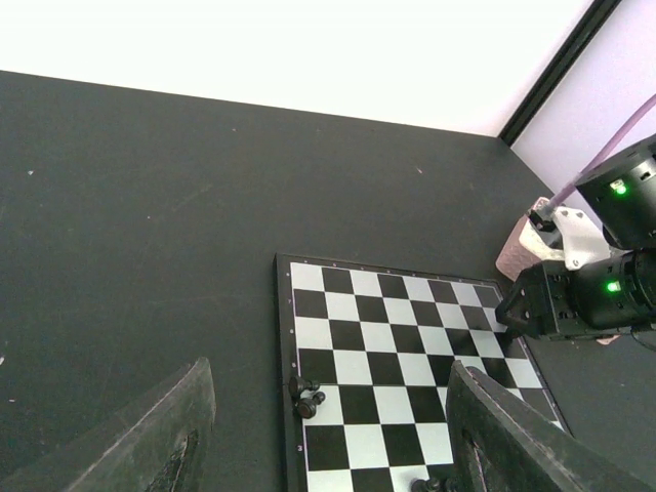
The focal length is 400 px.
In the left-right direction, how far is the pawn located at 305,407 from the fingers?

20 mm left

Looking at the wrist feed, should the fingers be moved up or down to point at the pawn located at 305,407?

Down

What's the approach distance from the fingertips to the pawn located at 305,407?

144 mm

